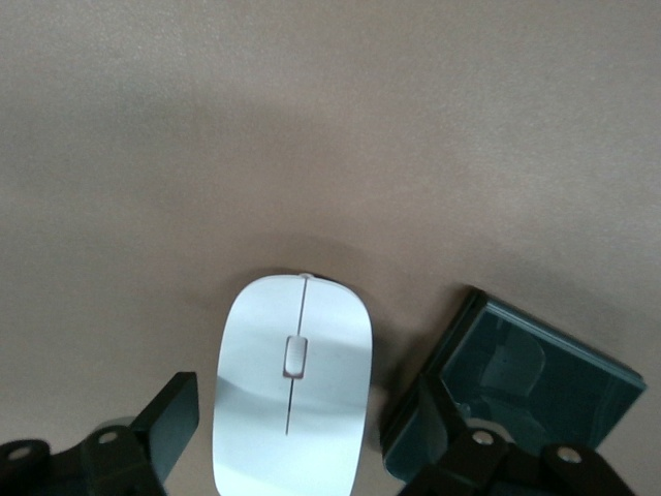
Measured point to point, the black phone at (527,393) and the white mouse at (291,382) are 0.09 meters apart.
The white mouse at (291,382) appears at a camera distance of 0.14 meters.
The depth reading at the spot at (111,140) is 0.15 meters.
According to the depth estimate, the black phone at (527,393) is 0.15 meters from the camera.
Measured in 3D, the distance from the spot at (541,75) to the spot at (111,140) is 0.15 meters.
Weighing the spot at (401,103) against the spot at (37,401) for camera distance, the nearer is the spot at (401,103).
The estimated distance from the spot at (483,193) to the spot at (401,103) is 0.04 meters.
